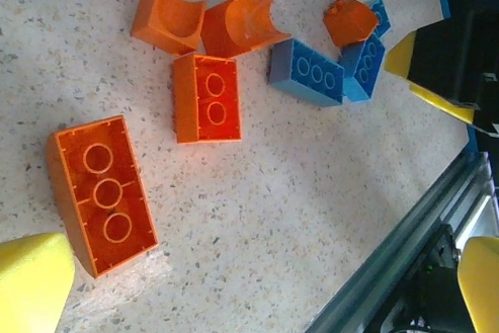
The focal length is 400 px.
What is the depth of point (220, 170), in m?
0.24
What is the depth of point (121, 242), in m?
0.17
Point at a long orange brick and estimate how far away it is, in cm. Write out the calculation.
Pixel: (102, 193)
Edges: (79, 125), (119, 266)
Size in the image = sqrt((119 - 79)^2 + (266 - 125)^2) = 147 px
True size ≈ 6.4 cm
Distance from the camera = focal length * true size / size in the image = 400 * 6.4 / 147 = 17.4 cm
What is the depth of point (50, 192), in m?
0.17
